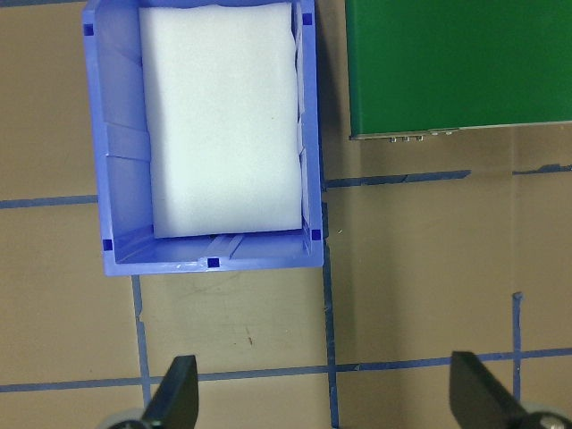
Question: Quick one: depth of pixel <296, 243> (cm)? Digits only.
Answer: 44.5

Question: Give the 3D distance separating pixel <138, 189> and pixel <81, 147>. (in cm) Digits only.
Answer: 13.0

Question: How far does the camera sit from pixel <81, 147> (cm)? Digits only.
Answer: 51.0

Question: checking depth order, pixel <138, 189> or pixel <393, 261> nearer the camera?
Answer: pixel <138, 189>

